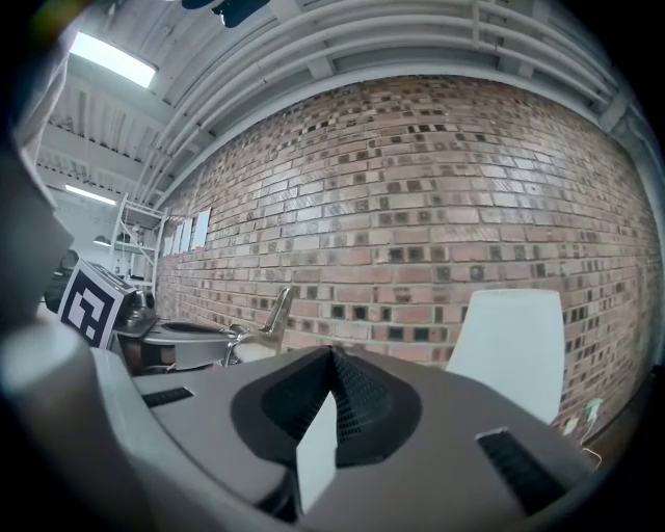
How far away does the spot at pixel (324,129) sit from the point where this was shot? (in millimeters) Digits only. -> 627
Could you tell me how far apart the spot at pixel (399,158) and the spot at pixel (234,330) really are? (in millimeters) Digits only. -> 675
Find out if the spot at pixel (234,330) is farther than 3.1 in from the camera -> yes
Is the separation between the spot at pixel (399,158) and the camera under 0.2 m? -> no
